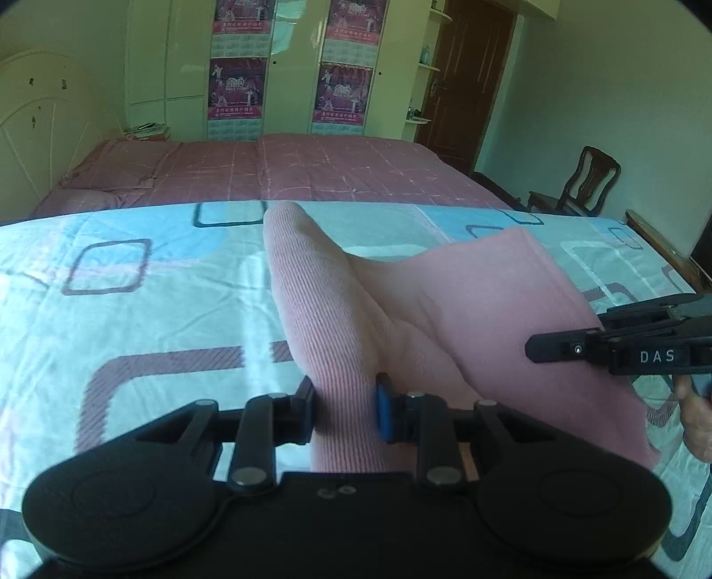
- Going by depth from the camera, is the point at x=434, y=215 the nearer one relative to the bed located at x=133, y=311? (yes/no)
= No.
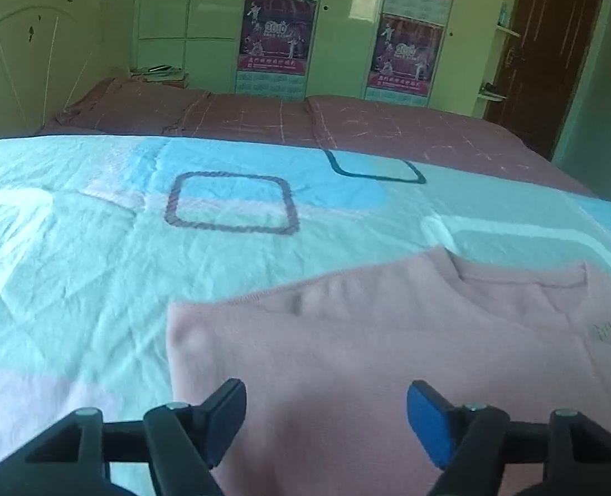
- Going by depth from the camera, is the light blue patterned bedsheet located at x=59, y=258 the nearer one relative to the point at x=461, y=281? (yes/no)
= Yes.
